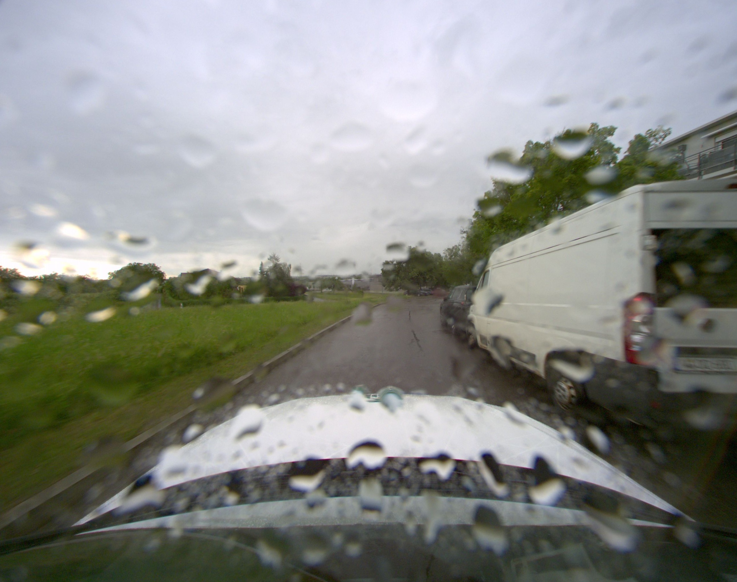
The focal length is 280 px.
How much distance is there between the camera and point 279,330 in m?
9.22

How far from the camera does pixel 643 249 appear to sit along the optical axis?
2.40m

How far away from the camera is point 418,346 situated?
7.49 metres

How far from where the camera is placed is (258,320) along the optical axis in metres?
10.3

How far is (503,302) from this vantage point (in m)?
4.83

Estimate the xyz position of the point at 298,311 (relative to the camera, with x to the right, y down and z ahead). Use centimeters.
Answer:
(-399, 114, 1466)

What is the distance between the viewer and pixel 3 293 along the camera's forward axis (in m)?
63.7

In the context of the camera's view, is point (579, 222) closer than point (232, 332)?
Yes

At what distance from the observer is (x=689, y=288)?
7.83 ft

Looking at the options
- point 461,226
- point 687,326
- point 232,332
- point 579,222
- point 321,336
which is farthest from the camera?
point 461,226

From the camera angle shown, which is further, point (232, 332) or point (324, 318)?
point (324, 318)

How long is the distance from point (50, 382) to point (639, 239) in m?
6.56

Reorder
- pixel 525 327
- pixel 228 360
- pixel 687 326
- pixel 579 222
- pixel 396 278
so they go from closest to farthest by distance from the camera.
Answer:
pixel 687 326 < pixel 579 222 < pixel 525 327 < pixel 228 360 < pixel 396 278

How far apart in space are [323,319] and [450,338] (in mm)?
6454

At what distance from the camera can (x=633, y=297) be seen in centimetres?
243

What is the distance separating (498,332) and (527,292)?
1236 mm

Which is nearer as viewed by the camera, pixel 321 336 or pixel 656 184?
pixel 656 184

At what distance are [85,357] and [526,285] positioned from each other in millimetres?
7217

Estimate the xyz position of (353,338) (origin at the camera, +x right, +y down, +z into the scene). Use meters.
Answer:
(-0.65, 1.59, 9.10)

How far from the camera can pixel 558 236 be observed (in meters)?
3.42

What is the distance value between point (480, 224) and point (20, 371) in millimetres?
11261

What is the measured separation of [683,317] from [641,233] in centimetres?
79

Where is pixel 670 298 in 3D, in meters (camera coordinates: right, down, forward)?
(2.62, 0.08, 2.43)
